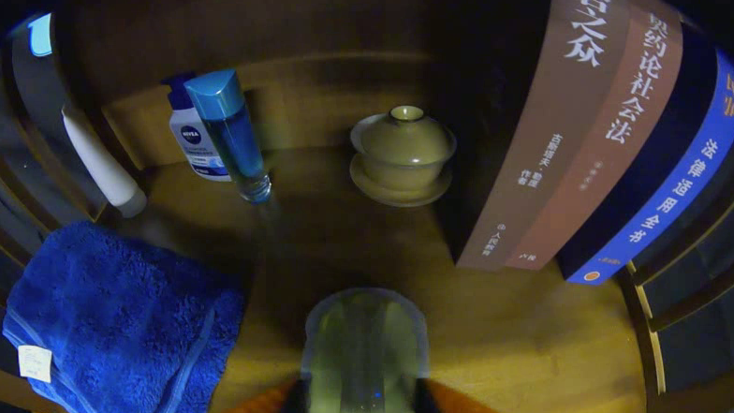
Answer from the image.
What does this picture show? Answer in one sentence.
A wooden surface holds a blue towel, a white tube, two bottles, a lidded cup on a saucer and several thick books with Chinese writing on their spines.
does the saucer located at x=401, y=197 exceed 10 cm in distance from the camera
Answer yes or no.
Yes.
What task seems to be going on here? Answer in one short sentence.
The task isn't clear from this photo alone.
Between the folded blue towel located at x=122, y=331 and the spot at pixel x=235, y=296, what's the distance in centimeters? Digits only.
8.2
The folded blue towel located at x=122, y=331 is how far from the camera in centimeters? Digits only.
12.1
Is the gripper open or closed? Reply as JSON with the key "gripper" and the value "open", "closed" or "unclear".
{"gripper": "unclear"}
